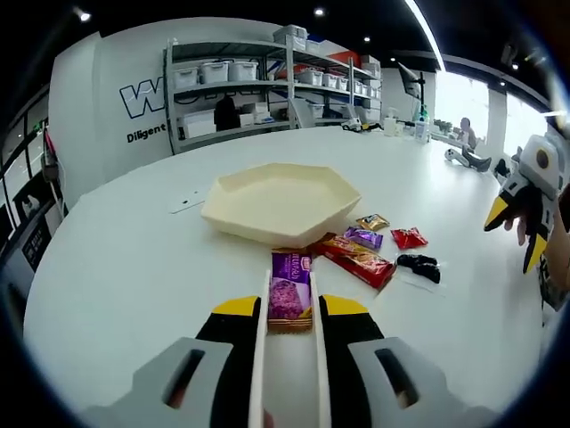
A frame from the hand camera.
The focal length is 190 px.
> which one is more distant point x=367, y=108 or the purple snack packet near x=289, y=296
point x=367, y=108
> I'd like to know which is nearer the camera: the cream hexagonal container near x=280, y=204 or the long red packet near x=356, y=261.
long red packet
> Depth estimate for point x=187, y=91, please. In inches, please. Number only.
53.1
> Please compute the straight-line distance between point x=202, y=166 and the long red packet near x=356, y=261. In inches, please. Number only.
19.4
